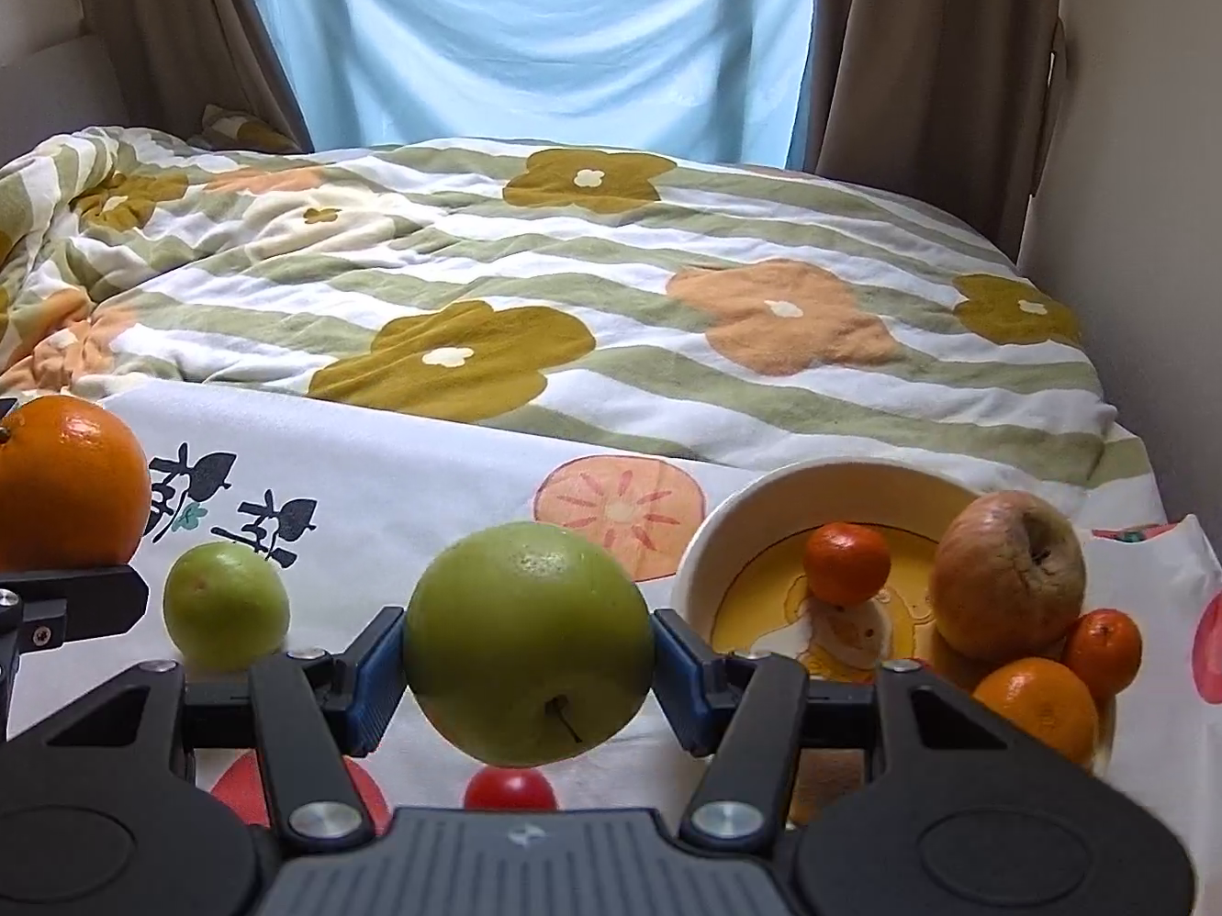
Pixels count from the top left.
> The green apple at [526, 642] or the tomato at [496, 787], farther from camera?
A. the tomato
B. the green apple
A
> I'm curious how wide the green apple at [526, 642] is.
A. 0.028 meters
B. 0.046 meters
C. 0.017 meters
B
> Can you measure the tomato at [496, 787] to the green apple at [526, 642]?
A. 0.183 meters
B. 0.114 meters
B
